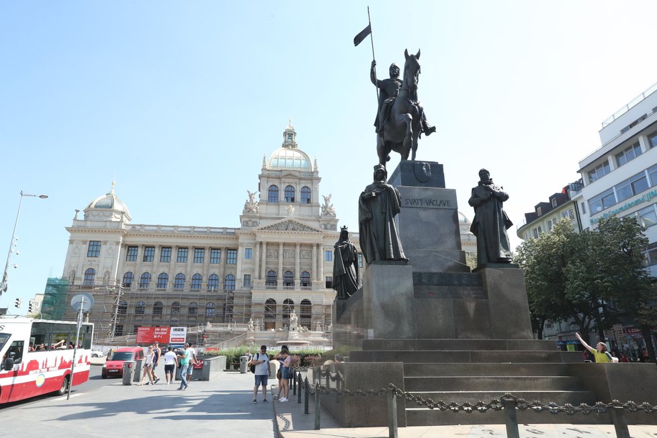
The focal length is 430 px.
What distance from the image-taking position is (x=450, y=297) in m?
8.07

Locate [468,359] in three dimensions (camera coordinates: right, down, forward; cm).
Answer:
(231, 232, 707)

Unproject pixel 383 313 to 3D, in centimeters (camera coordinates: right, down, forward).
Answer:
(98, 167, 757)

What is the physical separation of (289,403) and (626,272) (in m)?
24.5

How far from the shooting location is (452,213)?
31.3ft

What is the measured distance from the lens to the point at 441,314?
786cm

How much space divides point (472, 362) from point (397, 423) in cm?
196

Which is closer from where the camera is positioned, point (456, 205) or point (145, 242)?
point (456, 205)

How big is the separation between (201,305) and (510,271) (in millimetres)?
64696

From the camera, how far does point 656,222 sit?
29.8 m

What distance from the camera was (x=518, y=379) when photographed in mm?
6645

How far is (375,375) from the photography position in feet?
20.6

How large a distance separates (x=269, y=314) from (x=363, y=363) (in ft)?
198

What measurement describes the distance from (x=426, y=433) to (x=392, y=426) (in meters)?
0.63

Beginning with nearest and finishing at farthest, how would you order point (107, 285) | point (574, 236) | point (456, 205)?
point (456, 205), point (574, 236), point (107, 285)

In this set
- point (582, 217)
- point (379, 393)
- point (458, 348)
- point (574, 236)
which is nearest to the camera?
point (379, 393)

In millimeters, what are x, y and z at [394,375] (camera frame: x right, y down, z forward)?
(972, 2304, 6297)

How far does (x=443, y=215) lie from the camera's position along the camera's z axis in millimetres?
9484

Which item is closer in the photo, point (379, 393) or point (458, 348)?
point (379, 393)

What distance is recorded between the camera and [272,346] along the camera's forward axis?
46406 millimetres

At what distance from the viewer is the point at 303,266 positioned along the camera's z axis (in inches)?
2719

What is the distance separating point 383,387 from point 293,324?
146 ft

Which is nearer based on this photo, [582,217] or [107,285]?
[582,217]
